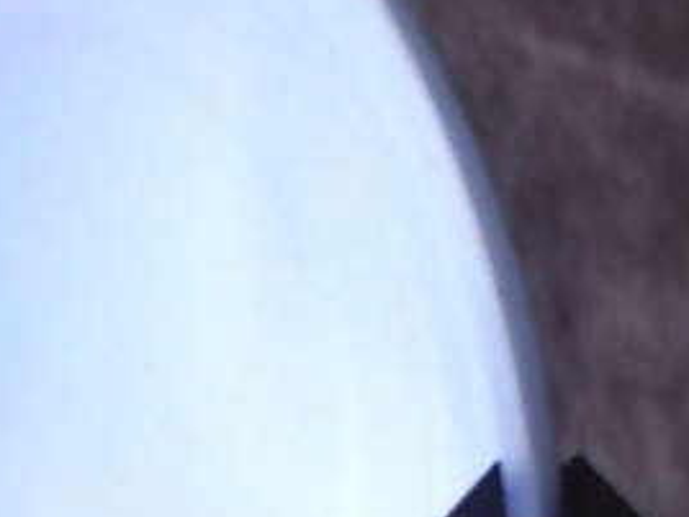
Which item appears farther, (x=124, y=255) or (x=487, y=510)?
(x=124, y=255)

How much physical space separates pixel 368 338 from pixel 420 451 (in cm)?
1.5

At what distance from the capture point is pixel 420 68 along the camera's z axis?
10.3 cm

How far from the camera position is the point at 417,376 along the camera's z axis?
0.133 m

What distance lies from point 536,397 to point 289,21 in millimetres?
57

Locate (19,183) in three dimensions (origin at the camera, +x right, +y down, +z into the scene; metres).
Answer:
(-0.046, -0.011, 0.179)

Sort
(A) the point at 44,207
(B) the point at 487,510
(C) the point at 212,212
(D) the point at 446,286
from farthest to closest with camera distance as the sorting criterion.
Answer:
(A) the point at 44,207, (C) the point at 212,212, (D) the point at 446,286, (B) the point at 487,510

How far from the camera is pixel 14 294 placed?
0.607ft

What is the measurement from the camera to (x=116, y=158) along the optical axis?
164mm

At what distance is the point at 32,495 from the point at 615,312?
0.101 metres

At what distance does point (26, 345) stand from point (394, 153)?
80 mm

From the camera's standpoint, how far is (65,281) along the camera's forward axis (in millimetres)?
176

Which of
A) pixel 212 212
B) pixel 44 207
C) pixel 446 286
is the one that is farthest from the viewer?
pixel 44 207

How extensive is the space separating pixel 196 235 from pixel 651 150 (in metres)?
0.062

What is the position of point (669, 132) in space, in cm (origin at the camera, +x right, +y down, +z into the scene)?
(3.6, -1.4, 12.4)

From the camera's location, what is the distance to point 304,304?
145 mm

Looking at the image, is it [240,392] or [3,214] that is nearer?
[240,392]

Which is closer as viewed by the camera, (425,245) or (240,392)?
(425,245)

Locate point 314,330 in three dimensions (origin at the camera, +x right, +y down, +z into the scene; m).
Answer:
(-0.003, 0.009, 0.145)

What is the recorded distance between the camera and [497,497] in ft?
0.357

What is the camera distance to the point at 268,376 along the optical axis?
0.152 metres

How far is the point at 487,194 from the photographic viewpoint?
102 millimetres
